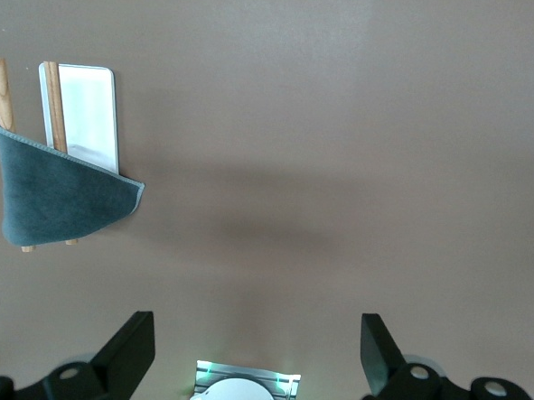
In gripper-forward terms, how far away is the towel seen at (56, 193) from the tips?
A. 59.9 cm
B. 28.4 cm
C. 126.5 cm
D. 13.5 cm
B
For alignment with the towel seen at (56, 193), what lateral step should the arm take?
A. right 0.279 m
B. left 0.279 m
B
